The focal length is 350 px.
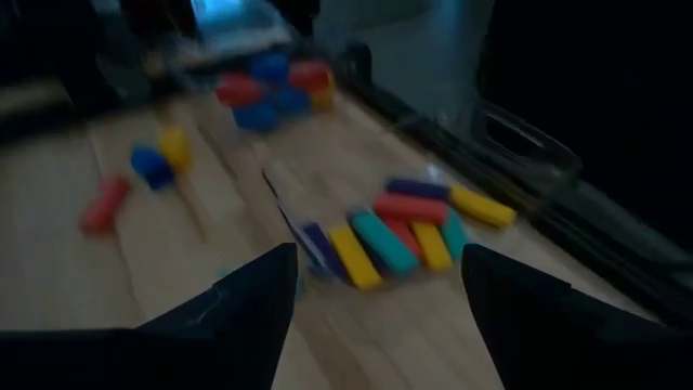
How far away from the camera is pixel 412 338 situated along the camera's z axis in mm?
305

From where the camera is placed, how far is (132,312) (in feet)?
1.054

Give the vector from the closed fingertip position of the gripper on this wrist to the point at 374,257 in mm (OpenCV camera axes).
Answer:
(13, 41, 235)

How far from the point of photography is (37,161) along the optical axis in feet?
1.559

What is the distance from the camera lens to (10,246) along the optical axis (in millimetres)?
374

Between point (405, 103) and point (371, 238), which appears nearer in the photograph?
point (371, 238)

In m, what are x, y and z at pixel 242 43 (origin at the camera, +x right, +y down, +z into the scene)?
(-0.226, -0.319, 0.733)

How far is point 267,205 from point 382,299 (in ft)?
0.581

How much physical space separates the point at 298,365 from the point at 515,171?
0.321 metres

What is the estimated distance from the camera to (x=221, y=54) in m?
0.693

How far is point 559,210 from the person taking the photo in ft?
1.266

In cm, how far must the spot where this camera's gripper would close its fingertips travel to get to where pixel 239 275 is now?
4.6

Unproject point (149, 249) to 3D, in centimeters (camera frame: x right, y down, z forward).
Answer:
(-21.3, 5.7, 37.2)

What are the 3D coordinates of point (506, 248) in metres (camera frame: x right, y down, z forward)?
(0.166, 0.055, 0.372)

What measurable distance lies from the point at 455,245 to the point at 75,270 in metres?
0.386

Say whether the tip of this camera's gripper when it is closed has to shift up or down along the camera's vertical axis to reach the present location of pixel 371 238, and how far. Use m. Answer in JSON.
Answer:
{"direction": "down", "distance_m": 0.023}

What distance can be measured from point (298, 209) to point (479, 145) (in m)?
0.241

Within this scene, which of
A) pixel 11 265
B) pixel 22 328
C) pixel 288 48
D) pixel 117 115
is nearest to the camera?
pixel 22 328

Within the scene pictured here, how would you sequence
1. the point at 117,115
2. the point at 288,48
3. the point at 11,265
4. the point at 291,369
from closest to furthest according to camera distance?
the point at 291,369, the point at 11,265, the point at 117,115, the point at 288,48

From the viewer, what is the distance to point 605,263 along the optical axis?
345mm

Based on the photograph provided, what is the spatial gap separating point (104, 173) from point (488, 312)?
518 mm

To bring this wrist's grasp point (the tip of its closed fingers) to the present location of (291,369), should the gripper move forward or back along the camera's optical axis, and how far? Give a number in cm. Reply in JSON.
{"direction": "forward", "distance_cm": 17.7}

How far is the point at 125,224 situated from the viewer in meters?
0.397

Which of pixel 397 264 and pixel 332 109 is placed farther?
pixel 332 109

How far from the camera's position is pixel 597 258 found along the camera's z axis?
0.350 meters

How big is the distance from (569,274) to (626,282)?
48 millimetres

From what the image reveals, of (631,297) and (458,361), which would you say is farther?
(631,297)
